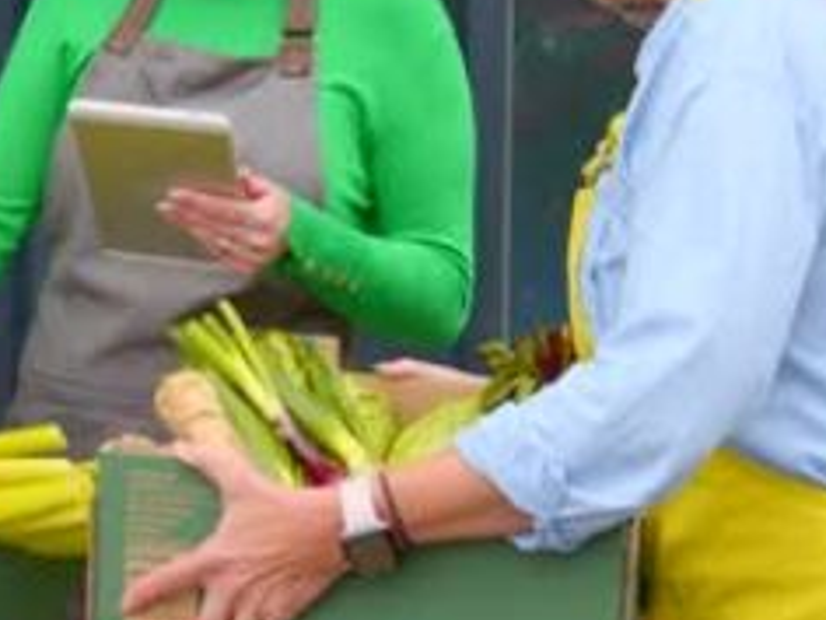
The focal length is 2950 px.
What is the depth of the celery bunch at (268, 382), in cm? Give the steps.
Opposite edges: (220, 301), (358, 472)
Physical span ≈ 19.7 cm
Apparent span = √((358 − 220)² + (472 − 301)²) = 220 px
Depth = focal length × physical span ÷ apparent span = 2950 × 19.7 ÷ 220 = 264.2 cm
